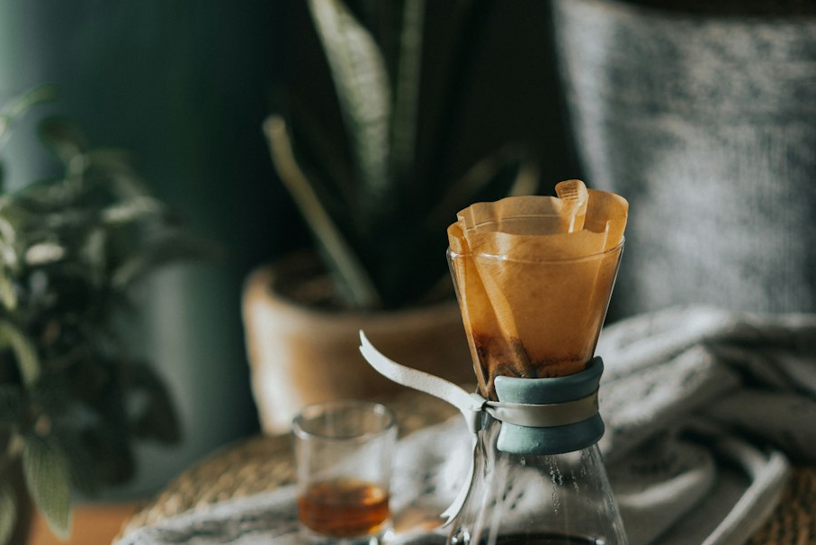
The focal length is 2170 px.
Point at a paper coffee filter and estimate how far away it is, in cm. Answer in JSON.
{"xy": [534, 278], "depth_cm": 101.6}
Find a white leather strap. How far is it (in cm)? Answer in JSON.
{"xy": [431, 388], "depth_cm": 109.1}
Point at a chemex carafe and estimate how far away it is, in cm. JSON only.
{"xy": [537, 429], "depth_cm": 106.2}
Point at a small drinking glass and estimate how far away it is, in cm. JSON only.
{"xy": [344, 474], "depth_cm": 124.5}
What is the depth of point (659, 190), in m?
1.64
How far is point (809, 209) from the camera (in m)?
1.56
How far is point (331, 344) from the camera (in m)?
1.67
